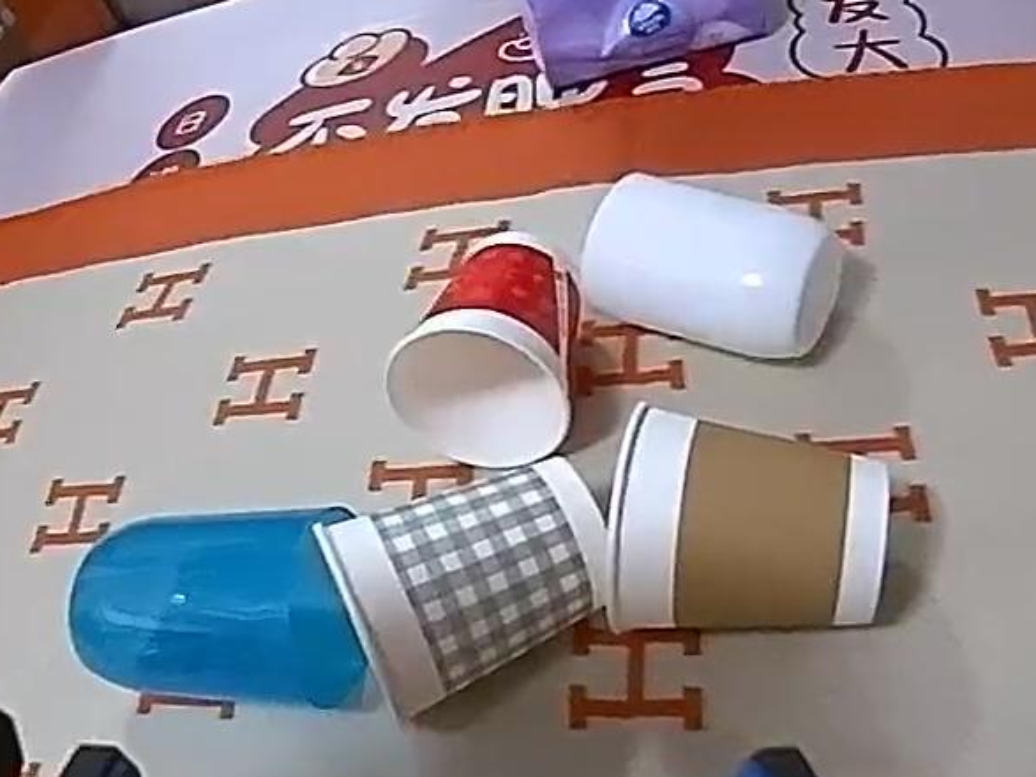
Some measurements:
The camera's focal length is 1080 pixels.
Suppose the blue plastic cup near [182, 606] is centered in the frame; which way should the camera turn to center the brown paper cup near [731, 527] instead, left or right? right
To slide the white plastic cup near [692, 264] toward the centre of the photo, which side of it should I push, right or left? right
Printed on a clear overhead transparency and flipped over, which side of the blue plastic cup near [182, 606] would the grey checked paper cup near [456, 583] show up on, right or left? left
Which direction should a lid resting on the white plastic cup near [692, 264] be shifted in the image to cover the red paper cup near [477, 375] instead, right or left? left
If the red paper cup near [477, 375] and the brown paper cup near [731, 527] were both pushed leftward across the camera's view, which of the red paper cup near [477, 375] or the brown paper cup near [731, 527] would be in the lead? the red paper cup
